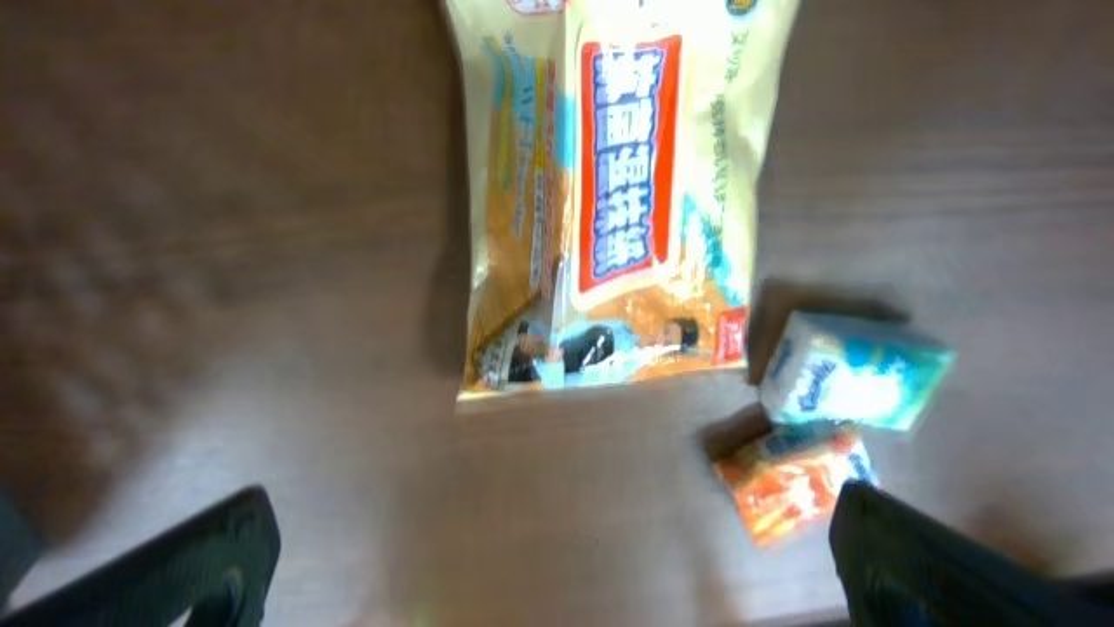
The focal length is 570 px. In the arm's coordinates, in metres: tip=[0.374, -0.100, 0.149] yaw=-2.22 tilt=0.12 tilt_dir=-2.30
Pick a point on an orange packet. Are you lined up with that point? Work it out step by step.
Orange packet: pixel (787, 471)
Going straight down, the gripper lands at: (516, 255)
Offset right in the image ≈ 0.139 m
Offset up in the image ≈ -0.130 m
Image right, in the arm's axes = (cos(yaw), sin(yaw)) = (cos(-2.22), sin(-2.22)) = (-0.605, -0.797)
Image up, in the arm's axes = (-sin(yaw), cos(yaw)) = (0.797, -0.605)
Move = offset right · image right + offset up · image up = 0.139 · (-0.605, -0.797) + (-0.130) · (0.797, -0.605) = (-0.188, -0.032) m
Goal = tip + move = (0.374, -0.100) + (-0.188, -0.032) = (0.186, -0.132) m
Length of the move = √((-0.188)² + (-0.032)²) = 0.191 m
Lined up (within 0.02 m)? 0.191 ≥ 0.02, so no
